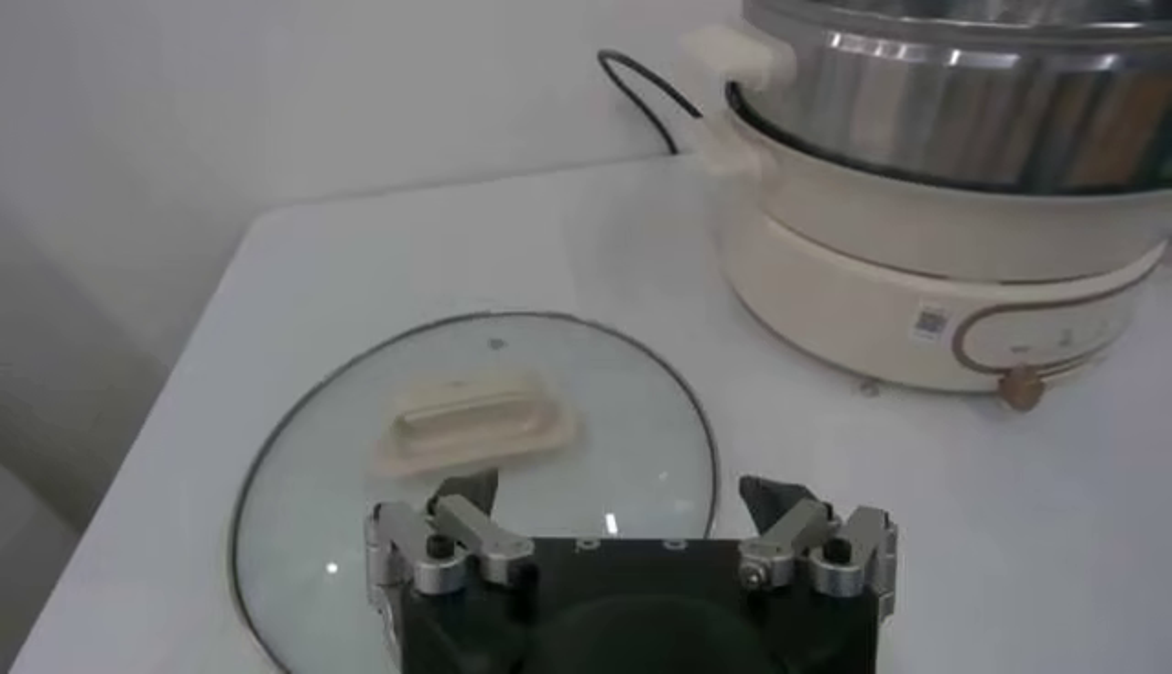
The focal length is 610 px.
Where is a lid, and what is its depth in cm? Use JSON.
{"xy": [579, 411], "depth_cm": 38.7}
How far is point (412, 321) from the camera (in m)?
0.473
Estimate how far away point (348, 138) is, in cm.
59.7
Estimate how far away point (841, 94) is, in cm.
30.6
